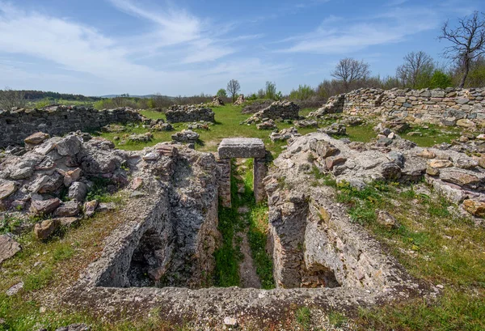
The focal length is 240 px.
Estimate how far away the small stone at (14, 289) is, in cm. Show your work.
Edges: (7, 294), (24, 282)
Physical span ≈ 27.8 cm
Span in the image = √((24 - 7)² + (294 - 282)²) = 21 px
Distance = focal length · physical span / span in the image = 240 · 27.8 / 21 = 317.7 cm
